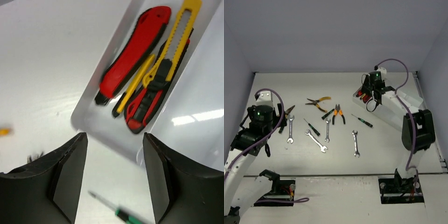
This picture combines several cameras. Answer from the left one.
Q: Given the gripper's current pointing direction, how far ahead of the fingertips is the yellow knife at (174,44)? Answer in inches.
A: Close to 5.3 in.
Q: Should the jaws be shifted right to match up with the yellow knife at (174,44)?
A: yes
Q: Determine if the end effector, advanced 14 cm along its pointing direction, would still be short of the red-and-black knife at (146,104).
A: no
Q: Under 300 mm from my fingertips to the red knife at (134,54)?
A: yes
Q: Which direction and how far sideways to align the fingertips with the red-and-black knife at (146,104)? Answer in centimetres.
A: About 4.1 cm to the right, I think.
